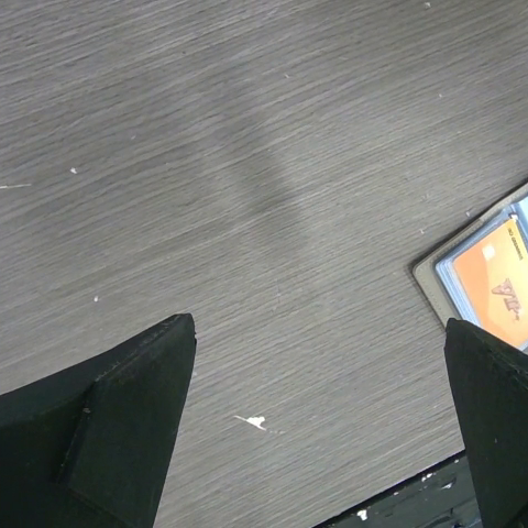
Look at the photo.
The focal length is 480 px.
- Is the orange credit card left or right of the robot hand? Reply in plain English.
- The orange credit card? right.
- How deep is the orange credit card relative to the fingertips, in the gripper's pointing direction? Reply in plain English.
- Approx. 12.0 centimetres.
